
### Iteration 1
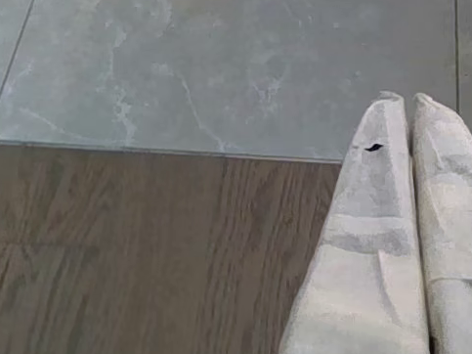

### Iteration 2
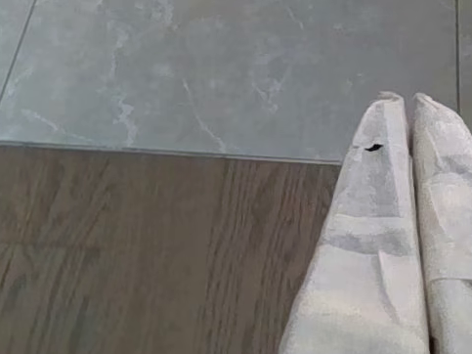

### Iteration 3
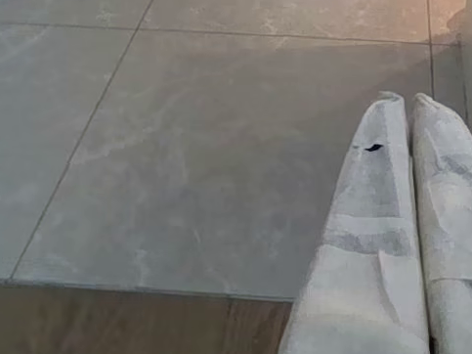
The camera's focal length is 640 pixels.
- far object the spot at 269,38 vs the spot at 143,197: spot at 269,38
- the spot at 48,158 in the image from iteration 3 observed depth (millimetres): 1120
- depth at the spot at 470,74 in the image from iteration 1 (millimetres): 815
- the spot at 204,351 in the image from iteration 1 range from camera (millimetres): 723
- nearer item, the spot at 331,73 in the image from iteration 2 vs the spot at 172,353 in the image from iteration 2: spot at 172,353 in the image from iteration 2
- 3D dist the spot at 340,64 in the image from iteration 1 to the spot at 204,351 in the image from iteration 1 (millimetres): 406
